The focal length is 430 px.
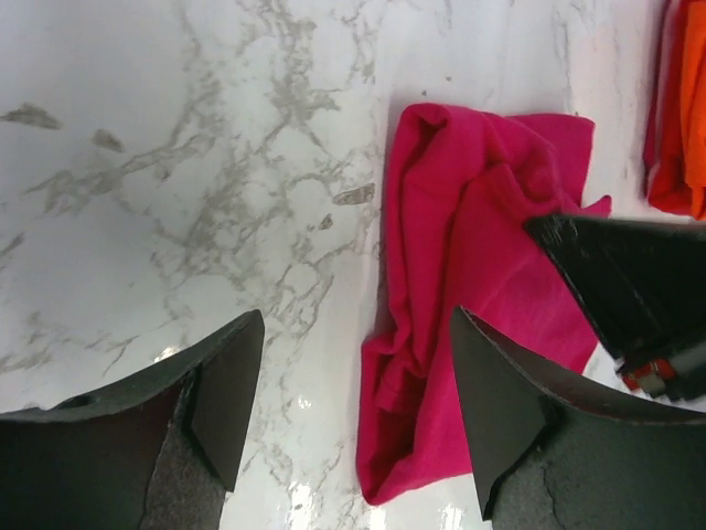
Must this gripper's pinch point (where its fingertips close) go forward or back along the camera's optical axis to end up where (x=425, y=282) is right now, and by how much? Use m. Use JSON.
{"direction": "forward", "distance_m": 0.060}

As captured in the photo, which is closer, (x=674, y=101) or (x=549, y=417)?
(x=549, y=417)

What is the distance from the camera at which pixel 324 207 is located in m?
0.197

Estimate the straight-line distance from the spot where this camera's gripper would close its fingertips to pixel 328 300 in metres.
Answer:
0.058

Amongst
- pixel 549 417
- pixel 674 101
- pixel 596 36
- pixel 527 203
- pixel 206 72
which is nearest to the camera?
pixel 549 417

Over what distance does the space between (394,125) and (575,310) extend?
0.658 feet

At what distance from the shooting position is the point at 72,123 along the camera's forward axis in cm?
13.1

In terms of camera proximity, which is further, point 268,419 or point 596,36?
point 596,36

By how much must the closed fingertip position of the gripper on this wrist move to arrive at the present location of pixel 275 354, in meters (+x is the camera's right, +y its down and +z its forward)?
(-0.035, 0.020, 0.041)

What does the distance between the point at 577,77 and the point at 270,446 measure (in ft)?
1.131

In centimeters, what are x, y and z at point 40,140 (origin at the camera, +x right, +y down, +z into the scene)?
(-9.5, -3.7, 12.7)

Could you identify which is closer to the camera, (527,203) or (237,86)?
(237,86)

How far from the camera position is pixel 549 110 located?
1.039 ft

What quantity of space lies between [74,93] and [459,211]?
16.6 centimetres

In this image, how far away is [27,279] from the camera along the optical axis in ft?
0.424

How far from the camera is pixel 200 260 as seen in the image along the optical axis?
0.163 metres

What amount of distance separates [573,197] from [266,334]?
0.253 meters

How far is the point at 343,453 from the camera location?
0.226 metres

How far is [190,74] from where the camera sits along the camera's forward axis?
15.2 centimetres

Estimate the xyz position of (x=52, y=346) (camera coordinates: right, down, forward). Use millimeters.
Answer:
(-97, 25, 136)

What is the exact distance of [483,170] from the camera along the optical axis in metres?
0.221

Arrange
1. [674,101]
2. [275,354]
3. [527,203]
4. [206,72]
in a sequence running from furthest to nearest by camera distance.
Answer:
[674,101] → [527,203] → [275,354] → [206,72]

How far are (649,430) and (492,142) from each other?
0.195 m

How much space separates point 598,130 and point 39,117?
40.1 cm

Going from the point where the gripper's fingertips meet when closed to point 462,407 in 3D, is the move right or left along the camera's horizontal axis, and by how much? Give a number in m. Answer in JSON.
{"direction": "right", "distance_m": 0.033}

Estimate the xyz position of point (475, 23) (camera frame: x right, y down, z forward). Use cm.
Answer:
(6.8, -14.1, 24.9)

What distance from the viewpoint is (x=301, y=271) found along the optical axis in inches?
7.62
